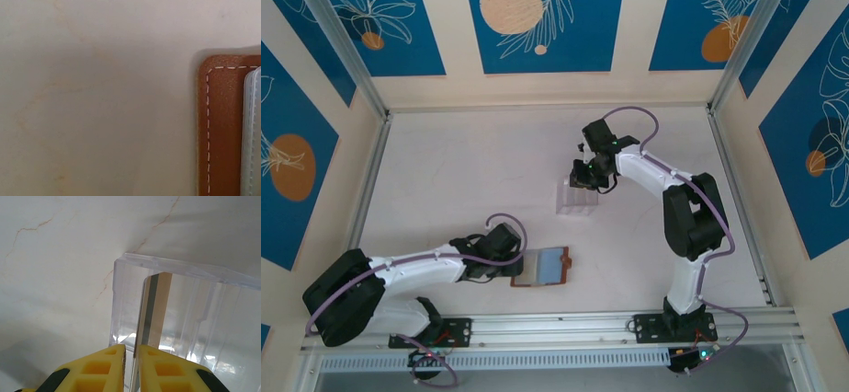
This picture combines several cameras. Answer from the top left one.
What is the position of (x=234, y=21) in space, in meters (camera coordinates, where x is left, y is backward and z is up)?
(-0.026, -0.084, 0.019)

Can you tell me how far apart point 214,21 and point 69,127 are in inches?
1.68

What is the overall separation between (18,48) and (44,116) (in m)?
0.016

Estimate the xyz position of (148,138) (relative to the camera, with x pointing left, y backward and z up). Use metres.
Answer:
(-0.005, -0.087, -0.010)

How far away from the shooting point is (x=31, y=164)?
8.5 centimetres

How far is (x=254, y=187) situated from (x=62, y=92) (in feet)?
0.178

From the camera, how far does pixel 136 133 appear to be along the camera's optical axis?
8.6cm

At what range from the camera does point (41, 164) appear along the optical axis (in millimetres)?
85

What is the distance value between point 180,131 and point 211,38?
0.079 ft

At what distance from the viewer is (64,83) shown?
83 millimetres

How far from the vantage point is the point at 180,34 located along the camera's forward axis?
83 millimetres

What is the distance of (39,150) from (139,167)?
24 mm

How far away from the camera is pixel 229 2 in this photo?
8.3 centimetres

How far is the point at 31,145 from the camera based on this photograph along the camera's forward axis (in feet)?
0.277

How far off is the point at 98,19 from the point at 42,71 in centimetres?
1.7

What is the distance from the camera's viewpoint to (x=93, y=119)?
0.085 metres

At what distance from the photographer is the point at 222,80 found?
85 millimetres

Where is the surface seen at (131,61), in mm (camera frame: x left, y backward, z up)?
(0, -83, 9)
